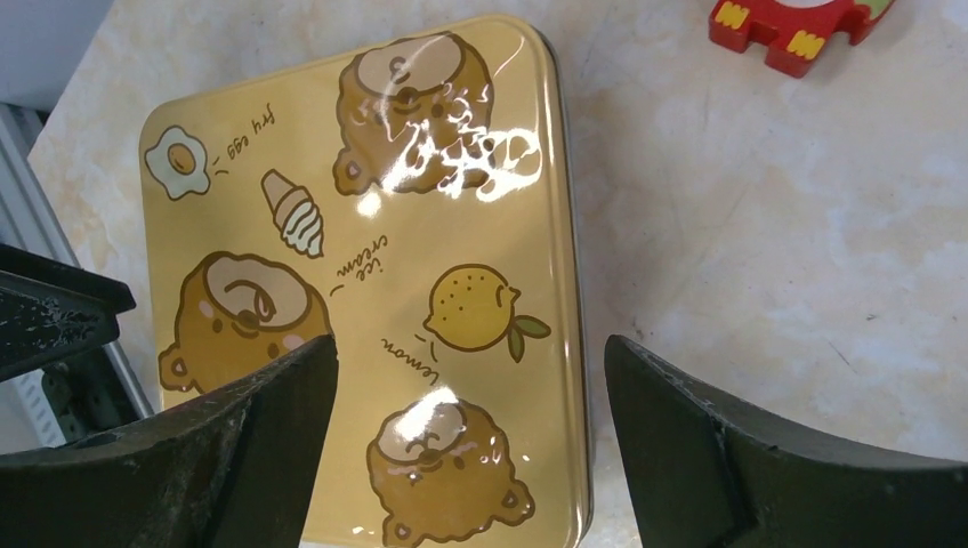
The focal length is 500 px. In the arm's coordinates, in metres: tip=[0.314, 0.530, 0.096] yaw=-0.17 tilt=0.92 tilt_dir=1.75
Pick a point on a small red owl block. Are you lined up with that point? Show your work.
Small red owl block: at (791, 25)
Where the gripper would land, going straight down: (486, 340)
Error right in the picture ≈ 0.089 m
Error up in the picture ≈ 0.102 m
Picture right, in the arm's axes = (cos(yaw), sin(yaw)) = (cos(-0.17), sin(-0.17)) = (0.986, -0.169)
Picture up, in the arm's axes = (-sin(yaw), cos(yaw)) = (0.169, 0.986)
Move = error right × picture right + error up × picture up = 0.089 × (0.986, -0.169) + 0.102 × (0.169, 0.986) = (0.105, 0.086) m
Goal = tip + move = (0.314, 0.530) + (0.105, 0.086) = (0.419, 0.616) m
Length of the move = √(0.105² + 0.086²) = 0.136 m
Lined up (within 0.02 m)? 0.136 ≥ 0.02, so no
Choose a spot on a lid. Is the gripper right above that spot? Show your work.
Lid: at (354, 179)
Where the gripper would land, going straight down: (486, 340)
Error right in the picture ≈ -0.048 m
Error up in the picture ≈ 0.054 m
Picture right, in the arm's axes = (cos(yaw), sin(yaw)) = (cos(-0.17), sin(-0.17)) = (0.986, -0.169)
Picture up, in the arm's axes = (-sin(yaw), cos(yaw)) = (0.169, 0.986)
Move = error right × picture right + error up × picture up = -0.048 × (0.986, -0.169) + 0.054 × (0.169, 0.986) = (-0.038, 0.061) m
Goal = tip + move = (0.314, 0.530) + (-0.038, 0.061) = (0.276, 0.591) m
Length of the move = √((-0.038)² + 0.061²) = 0.072 m
Lined up (within 0.02 m)? 0.072 ≥ 0.02, so no
